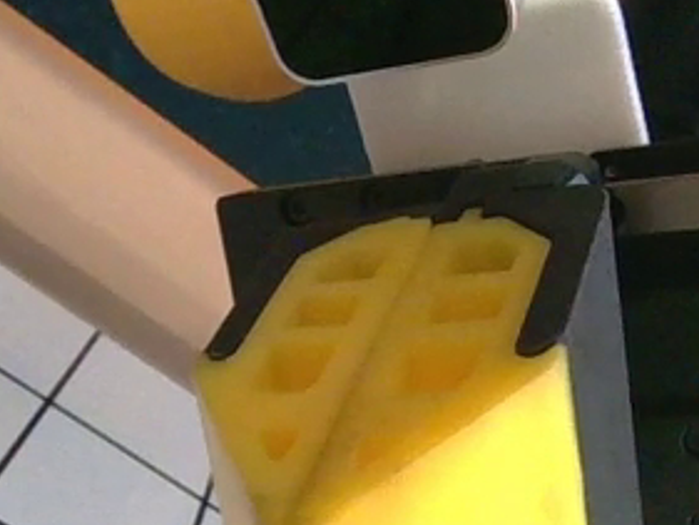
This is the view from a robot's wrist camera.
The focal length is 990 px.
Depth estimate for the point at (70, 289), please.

About 67.4 centimetres.

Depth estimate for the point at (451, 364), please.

About 11.6 centimetres.

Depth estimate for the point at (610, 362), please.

About 13.1 centimetres.

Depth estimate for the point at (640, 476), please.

About 16.3 centimetres.

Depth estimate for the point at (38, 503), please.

About 46.1 centimetres.

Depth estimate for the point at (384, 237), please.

About 14.8 centimetres.

